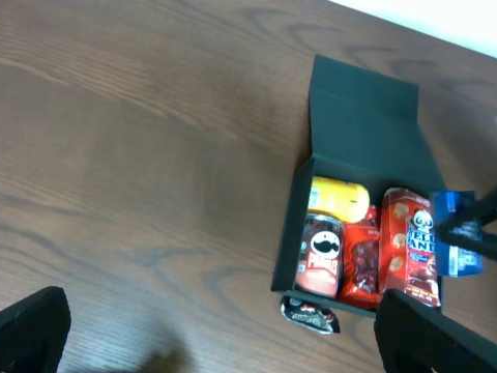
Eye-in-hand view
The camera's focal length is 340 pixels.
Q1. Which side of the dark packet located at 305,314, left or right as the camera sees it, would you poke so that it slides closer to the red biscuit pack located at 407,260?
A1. left

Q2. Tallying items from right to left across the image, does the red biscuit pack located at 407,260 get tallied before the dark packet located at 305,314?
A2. yes

